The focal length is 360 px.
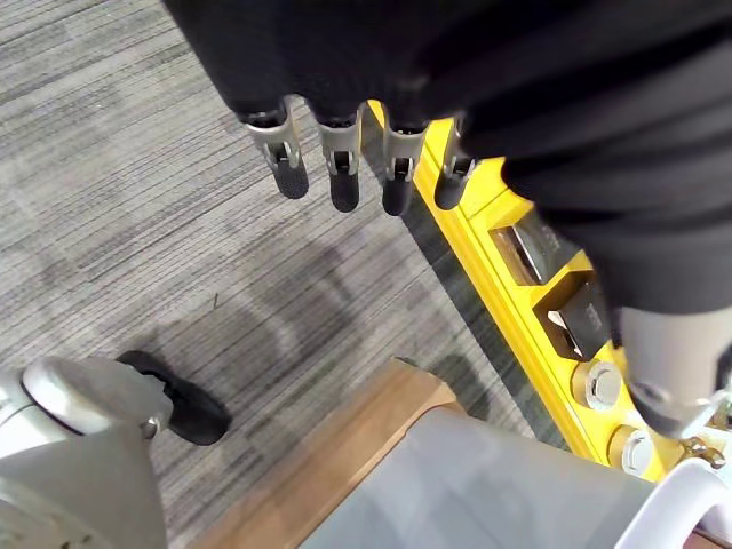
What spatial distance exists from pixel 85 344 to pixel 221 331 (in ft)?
0.650

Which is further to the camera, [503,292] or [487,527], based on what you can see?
[503,292]

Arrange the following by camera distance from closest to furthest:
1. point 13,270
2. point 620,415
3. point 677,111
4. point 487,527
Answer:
point 677,111, point 487,527, point 13,270, point 620,415

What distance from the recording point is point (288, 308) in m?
0.672

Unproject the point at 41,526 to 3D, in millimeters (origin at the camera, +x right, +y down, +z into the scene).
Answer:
(-152, 106, 160)

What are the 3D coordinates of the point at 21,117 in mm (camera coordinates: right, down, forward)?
(-536, -272, 534)

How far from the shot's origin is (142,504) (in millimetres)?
235

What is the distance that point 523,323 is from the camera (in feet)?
1.953

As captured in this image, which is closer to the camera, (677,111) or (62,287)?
(677,111)

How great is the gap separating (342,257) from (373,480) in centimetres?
40.4

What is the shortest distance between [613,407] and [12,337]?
3.251 feet

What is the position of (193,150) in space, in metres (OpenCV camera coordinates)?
(-0.309, -0.251, 0.615)

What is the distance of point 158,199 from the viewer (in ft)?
1.963

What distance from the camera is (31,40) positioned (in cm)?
53.8

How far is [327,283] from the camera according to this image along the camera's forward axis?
69.8 cm

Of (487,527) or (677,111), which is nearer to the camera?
(677,111)

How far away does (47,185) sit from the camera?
54.6cm

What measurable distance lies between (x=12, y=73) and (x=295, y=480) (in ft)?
2.481

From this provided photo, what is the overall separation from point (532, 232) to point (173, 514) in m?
0.738

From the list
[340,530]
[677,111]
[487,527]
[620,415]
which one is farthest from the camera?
[620,415]

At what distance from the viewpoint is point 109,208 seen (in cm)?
57.5

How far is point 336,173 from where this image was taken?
0.166 metres

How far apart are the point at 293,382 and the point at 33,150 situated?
0.551m
